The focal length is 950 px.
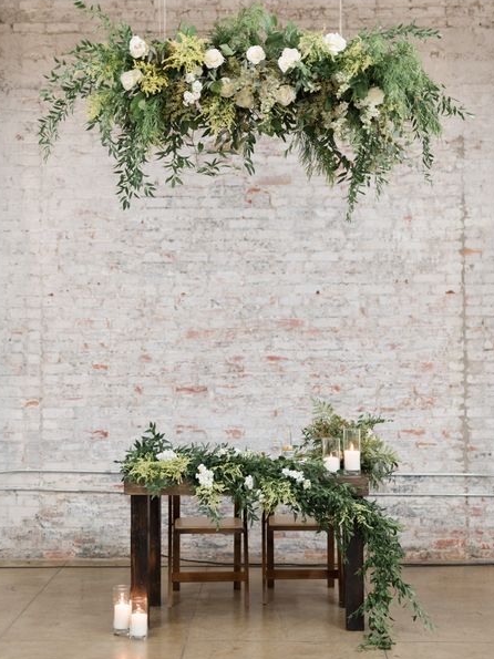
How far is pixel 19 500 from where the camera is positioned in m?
6.91

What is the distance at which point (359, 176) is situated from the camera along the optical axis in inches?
169

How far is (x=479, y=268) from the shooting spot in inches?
271

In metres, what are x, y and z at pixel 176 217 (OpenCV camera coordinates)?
(-0.51, -0.81, 6.95)

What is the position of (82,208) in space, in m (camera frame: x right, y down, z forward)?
(-1.20, -0.88, 6.96)

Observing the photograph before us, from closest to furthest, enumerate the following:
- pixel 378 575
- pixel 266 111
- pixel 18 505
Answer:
1. pixel 266 111
2. pixel 378 575
3. pixel 18 505

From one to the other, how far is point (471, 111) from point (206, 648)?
4.32 meters

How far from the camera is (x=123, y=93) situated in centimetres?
405

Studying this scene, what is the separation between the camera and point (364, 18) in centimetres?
696

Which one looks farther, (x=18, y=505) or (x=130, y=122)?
(x=18, y=505)

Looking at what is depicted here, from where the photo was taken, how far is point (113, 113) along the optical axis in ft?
13.5

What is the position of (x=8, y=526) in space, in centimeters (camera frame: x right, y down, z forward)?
(-172, 142, 689)

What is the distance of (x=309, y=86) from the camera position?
395cm

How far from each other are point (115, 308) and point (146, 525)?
7.62ft

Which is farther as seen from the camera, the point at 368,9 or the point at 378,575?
the point at 368,9

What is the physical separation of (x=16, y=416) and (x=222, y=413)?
1.49 m

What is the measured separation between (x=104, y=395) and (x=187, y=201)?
1.54 meters

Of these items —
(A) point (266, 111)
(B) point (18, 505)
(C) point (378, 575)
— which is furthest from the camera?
(B) point (18, 505)

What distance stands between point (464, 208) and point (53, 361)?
3.18 m

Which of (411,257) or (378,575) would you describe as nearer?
(378,575)

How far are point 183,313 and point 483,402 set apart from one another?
7.39ft

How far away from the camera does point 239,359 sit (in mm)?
6916

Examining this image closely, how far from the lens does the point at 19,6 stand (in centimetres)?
702
